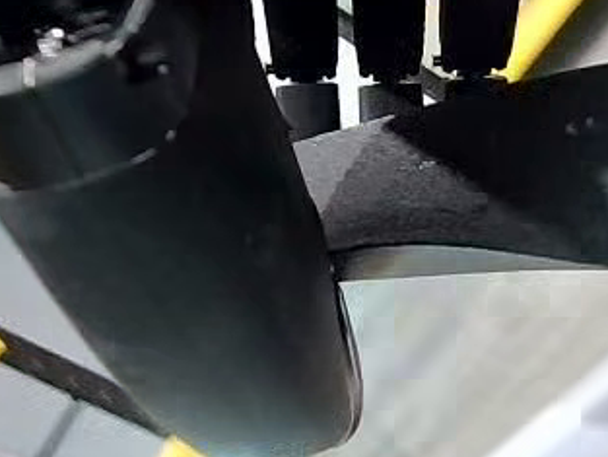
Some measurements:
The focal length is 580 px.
Relative to the camera, the spot at pixel 603,428 is deeper than the spot at pixel 65,232 by 28 cm.
The spot at pixel 558,329 has a depth from the camera of 101 cm.
Along the camera's viewing axis, the spot at pixel 67,267 is 7 cm out.
The spot at pixel 591,172 is at a depth of 8 cm.
The distance from the camera to the spot at pixel 133,59 is 6 cm.
The spot at pixel 183,174 sits 7 cm from the camera.
